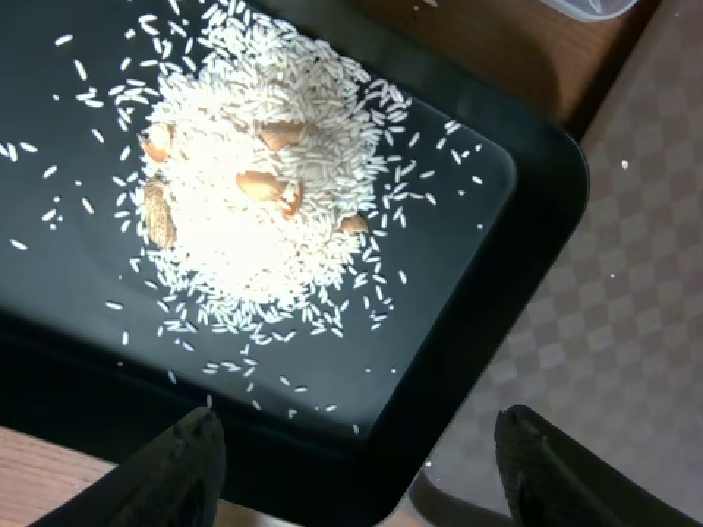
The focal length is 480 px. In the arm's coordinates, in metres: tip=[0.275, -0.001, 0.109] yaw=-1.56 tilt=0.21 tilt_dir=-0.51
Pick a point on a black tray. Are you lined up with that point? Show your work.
Black tray: pixel (12, 365)
Going straight down, the gripper lands at: (326, 271)
Gap right in the image ≈ -0.129 m
Gap up in the image ≈ -0.035 m
Image right, in the arm's axes = (cos(yaw), sin(yaw)) = (cos(-1.56), sin(-1.56)) = (0.011, -1.000)
Image up, in the arm's axes = (-sin(yaw), cos(yaw)) = (1.000, 0.011)
Move = gap right · image right + gap up · image up = -0.129 · (0.011, -1.000) + (-0.035) · (1.000, 0.011) = (-0.036, 0.129) m
Goal = tip + move = (0.275, -0.001) + (-0.036, 0.129) = (0.239, 0.128) m
Distance to move = √((-0.036)² + 0.129²) = 0.134 m
Lined up (within 0.02 m)? 0.134 ≥ 0.02, so no
